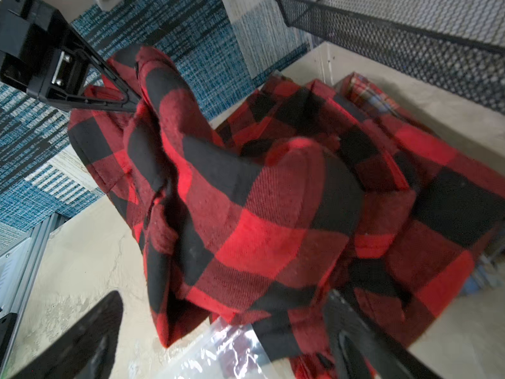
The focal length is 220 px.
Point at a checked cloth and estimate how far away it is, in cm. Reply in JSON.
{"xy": [281, 207], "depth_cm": 10.1}
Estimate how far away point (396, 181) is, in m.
0.16
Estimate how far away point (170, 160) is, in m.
0.14
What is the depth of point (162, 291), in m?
0.14
